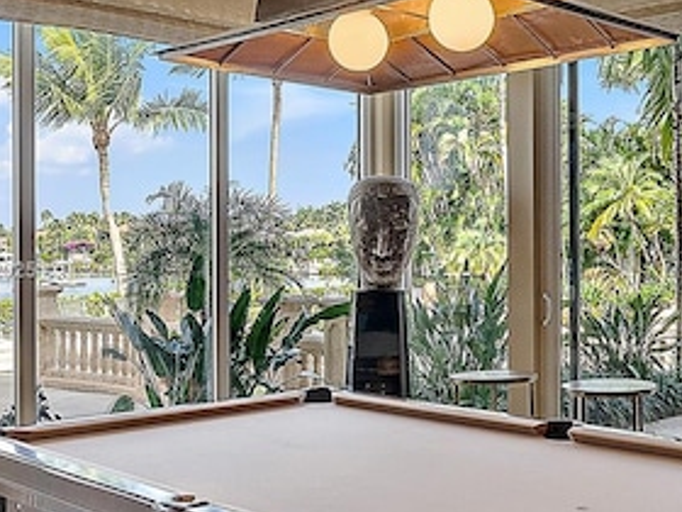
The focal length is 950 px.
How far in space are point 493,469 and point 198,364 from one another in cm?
325

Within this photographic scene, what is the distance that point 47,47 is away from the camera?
523cm

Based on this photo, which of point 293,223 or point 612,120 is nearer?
point 612,120

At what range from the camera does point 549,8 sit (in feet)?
8.75

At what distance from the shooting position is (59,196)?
5.24 meters

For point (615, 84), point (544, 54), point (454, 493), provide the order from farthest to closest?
point (615, 84), point (544, 54), point (454, 493)

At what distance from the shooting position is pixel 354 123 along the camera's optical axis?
634 centimetres

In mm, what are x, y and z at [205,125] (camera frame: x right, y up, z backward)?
(-755, 750, -5712)

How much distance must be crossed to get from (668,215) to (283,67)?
229cm

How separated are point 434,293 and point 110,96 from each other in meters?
2.16

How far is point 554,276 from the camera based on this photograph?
512 cm

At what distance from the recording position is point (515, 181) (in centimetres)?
522

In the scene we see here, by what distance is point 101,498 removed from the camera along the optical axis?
2482 millimetres

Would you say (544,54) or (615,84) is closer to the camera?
(544,54)

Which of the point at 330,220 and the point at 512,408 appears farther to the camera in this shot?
the point at 330,220

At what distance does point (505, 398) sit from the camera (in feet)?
17.9

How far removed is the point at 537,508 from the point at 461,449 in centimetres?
68

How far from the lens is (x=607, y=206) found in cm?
500

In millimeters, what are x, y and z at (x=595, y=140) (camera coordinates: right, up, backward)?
(1387, 635, -5051)

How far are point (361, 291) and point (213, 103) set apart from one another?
152 centimetres

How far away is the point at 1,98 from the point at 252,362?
1.90 metres

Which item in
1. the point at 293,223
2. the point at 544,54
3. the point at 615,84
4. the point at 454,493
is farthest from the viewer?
the point at 293,223

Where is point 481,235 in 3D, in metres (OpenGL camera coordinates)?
(0.84, 0.12, -5.61)
